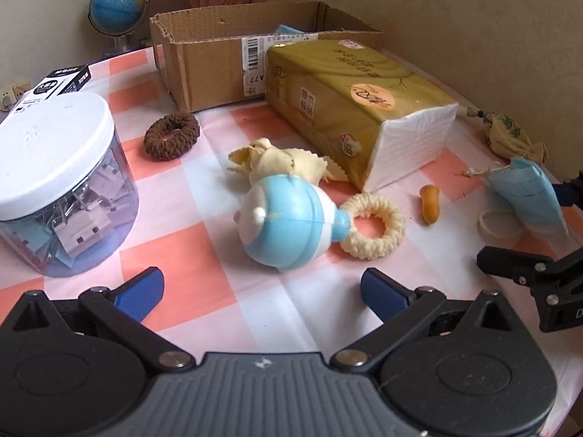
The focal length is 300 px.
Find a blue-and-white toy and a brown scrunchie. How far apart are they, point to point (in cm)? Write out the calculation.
Blue-and-white toy: pixel (287, 221), depth ~ 12.9 cm
Brown scrunchie: pixel (172, 135), depth ~ 23.2 cm
Difference across the image ~ 10.4 cm
Depth difference = 23.2 - 12.9 = 10.3 cm
Distance = sqrt(difference across the image**2 + depth difference**2) = sqrt(10.4**2 + 10.3**2) = 14.6 cm
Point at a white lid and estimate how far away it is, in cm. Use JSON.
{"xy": [52, 181], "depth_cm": 11.1}
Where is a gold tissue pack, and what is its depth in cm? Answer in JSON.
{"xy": [355, 110], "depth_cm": 16.9}
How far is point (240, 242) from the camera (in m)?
0.17
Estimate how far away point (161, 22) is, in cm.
29.3
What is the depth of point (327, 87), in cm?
18.4
